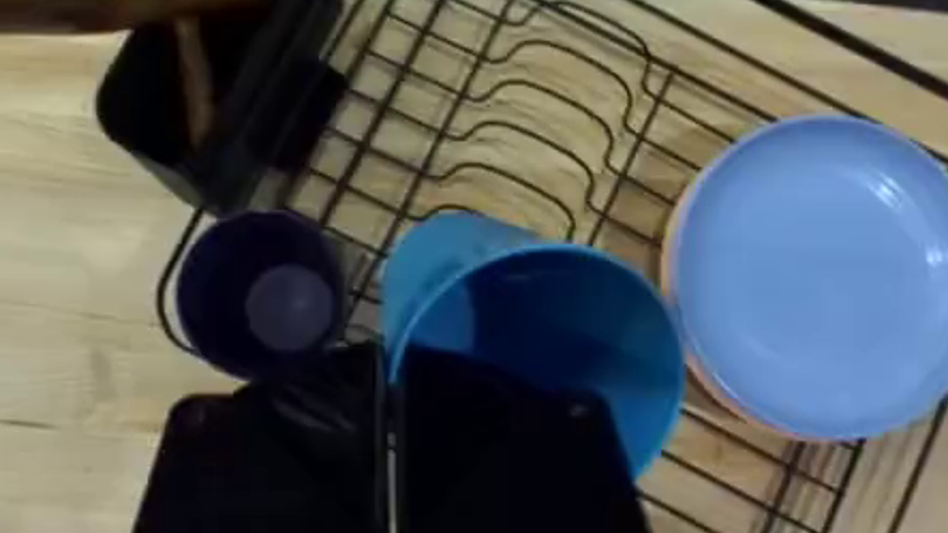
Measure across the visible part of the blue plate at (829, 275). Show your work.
Real span ≈ 17.8 cm
Opposite edges: (802, 117), (855, 436)
Span in the image = √((855 − 802)² + (436 − 117)²) = 323 px
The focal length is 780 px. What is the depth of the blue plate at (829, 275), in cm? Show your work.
Depth = focal length × real span / span in the image = 780 × 17.8 / 323 = 43.0 cm
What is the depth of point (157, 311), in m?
0.438
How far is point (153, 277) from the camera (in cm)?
46.2
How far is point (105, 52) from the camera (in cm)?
48.0
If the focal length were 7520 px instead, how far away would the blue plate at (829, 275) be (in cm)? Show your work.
Depth = focal length × real span / span in the image = 7520 × 17.8 / 323 = 414.4 cm
